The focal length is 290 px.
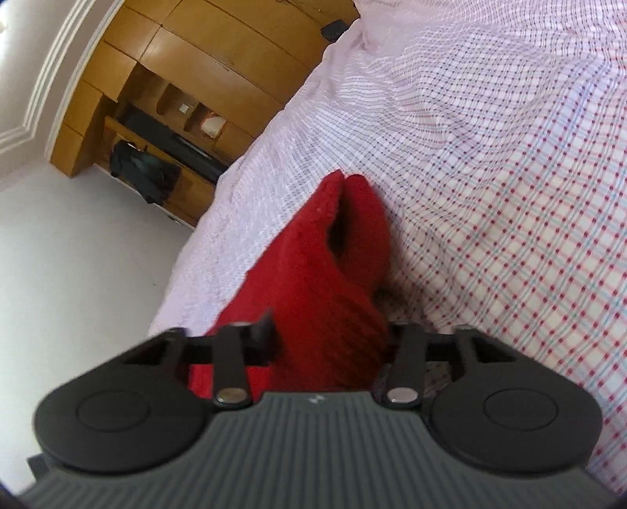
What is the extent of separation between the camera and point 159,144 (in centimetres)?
268.6

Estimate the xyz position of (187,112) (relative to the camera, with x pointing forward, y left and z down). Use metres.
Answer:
(2.672, 1.427, -1.431)

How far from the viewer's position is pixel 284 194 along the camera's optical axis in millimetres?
390

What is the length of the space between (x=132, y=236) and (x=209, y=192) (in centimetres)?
99.5

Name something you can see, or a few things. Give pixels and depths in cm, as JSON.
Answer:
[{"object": "bed", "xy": [529, 176], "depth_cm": 10.6}, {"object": "wooden wardrobe", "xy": [219, 51], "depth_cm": 199.5}]

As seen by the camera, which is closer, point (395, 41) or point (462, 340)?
point (462, 340)

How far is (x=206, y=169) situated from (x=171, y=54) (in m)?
1.338

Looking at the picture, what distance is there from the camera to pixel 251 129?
248.8 centimetres

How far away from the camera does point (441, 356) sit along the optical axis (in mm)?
85

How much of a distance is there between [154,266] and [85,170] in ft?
5.260

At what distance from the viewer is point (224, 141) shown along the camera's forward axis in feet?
8.685

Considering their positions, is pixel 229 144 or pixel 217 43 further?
pixel 229 144

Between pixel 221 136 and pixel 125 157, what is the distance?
1.115 metres

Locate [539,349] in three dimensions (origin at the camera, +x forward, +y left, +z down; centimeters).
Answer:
(7.3, -7.4, 3.5)

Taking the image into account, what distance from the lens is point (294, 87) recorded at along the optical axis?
7.389 feet

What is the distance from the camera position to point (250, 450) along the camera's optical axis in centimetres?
4.1

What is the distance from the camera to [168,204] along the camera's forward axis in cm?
328.4
